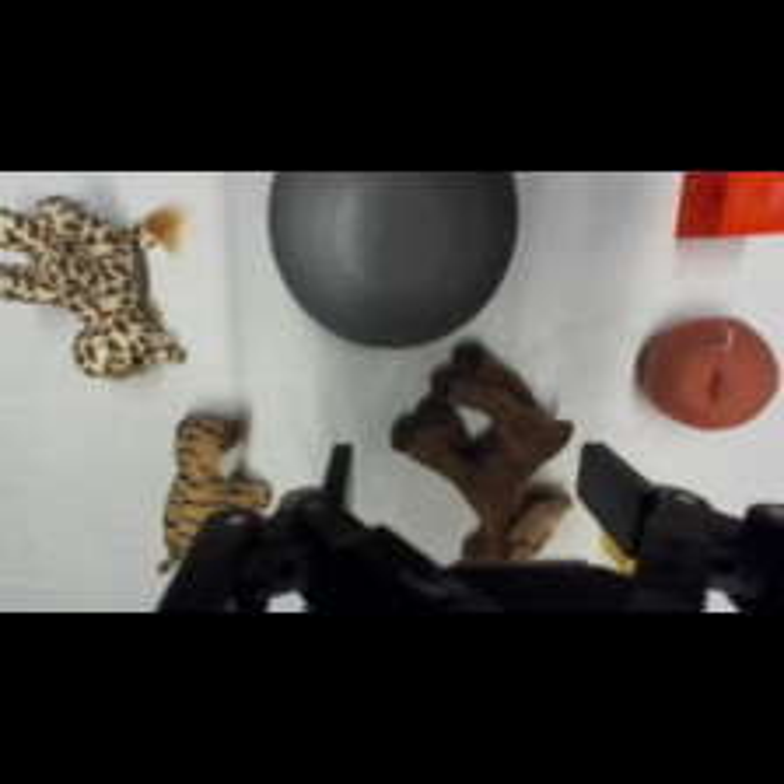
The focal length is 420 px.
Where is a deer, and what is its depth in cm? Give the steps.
Pixel: (484, 446)
Opposite edges: (422, 402), (555, 526)
Apparent span = sqrt((555 - 422)^2 + (526 - 402)^2) = 182 px
Actual span ≈ 16.3 cm
Depth = focal length * actual span / apparent span = 420 * 16.3 / 182 = 37.6 cm
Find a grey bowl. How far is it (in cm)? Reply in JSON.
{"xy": [393, 253], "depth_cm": 35.8}
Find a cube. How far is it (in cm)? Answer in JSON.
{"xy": [733, 201], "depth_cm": 30.8}
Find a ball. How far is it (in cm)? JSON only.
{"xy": [708, 372], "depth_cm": 33.0}
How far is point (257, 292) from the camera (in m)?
0.371
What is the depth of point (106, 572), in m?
0.452
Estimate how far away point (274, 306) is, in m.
0.375
